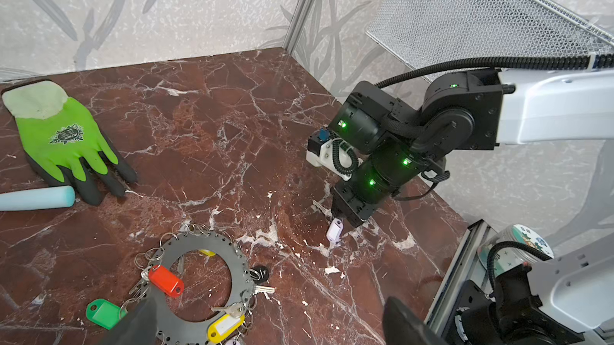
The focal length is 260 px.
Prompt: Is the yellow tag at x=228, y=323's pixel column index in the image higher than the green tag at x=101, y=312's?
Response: yes

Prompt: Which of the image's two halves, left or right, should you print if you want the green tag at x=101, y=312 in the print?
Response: left

